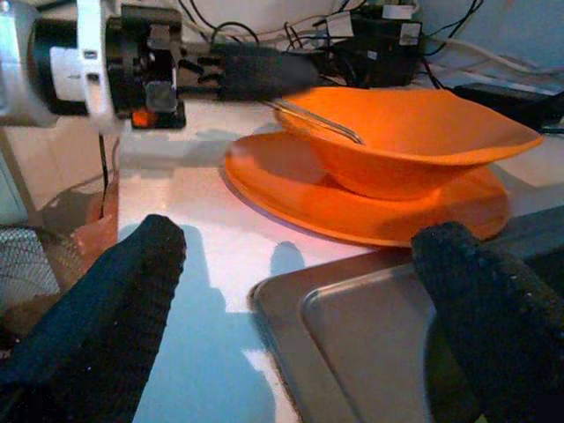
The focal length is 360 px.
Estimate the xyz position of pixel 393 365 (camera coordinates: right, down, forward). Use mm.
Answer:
(52, 71, 157)

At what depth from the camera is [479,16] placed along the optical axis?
0.545 metres

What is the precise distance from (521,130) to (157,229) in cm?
27.6

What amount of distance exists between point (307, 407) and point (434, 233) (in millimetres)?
90

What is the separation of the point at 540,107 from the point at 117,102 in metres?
0.500

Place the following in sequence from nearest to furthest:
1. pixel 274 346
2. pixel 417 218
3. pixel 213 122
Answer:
1. pixel 274 346
2. pixel 417 218
3. pixel 213 122

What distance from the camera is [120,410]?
0.217 feet

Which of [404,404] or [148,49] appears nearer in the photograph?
[404,404]

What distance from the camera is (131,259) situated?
7.5 cm

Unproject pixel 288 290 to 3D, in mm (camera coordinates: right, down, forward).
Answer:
(6, 46, 194)

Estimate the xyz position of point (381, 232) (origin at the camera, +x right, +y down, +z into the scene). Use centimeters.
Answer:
(6.7, 1.7, 22.7)

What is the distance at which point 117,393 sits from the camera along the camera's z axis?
65 millimetres

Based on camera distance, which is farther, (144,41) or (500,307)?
(144,41)

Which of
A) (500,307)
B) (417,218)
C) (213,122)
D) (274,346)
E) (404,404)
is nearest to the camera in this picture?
(500,307)

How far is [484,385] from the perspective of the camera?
0.072 m

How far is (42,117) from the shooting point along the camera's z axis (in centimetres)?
19.5

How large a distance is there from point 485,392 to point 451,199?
224mm

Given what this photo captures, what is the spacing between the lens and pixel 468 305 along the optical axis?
7.7 cm

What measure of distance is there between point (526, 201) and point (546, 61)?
1.010 ft

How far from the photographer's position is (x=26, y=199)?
2.580 feet

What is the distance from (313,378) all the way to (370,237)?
94 mm

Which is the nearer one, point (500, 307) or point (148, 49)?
point (500, 307)

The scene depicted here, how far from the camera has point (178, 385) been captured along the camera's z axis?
0.152 metres
